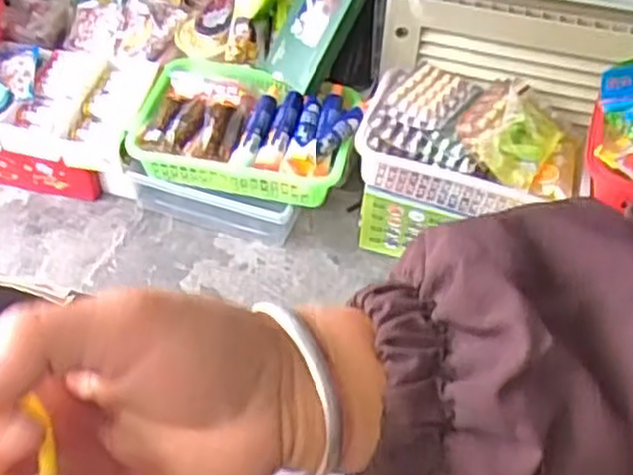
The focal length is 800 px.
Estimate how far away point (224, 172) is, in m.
1.019
